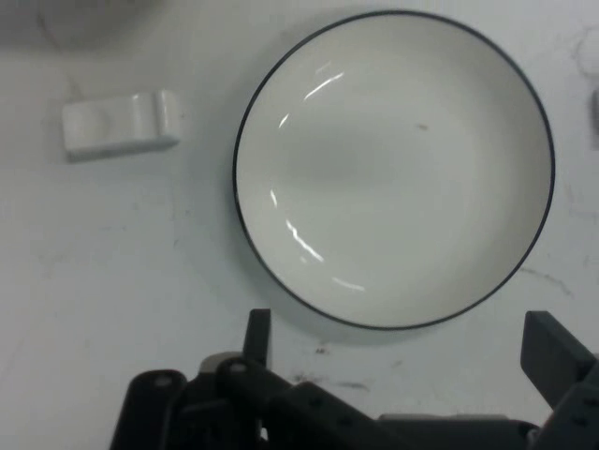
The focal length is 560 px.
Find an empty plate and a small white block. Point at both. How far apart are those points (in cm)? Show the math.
Empty plate: pixel (394, 169), depth ≈ 34.6 cm
Small white block: pixel (121, 122), depth ≈ 35.8 cm
Gap across the image ≈ 17.3 cm
Depth gap = 35.8 - 34.6 = 1.2 cm
Distance = √(gap across the image² + depth gap²) = √(17.3² + 1.2²) = 17.3 cm
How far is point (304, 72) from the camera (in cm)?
34.5
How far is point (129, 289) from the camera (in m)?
0.367
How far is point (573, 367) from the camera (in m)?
0.138
